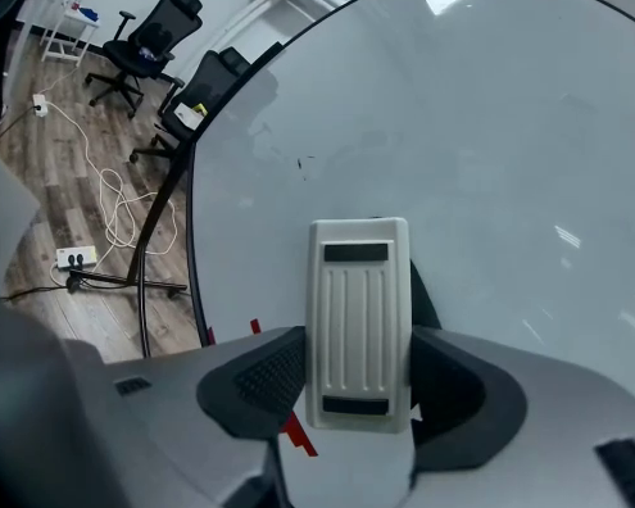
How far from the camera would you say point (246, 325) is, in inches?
7.9 in
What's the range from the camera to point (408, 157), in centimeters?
12.9 cm
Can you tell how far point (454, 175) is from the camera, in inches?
4.2 in
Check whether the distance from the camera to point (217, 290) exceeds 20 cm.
yes
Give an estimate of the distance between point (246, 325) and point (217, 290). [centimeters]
7.2 cm
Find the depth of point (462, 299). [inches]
3.9 in
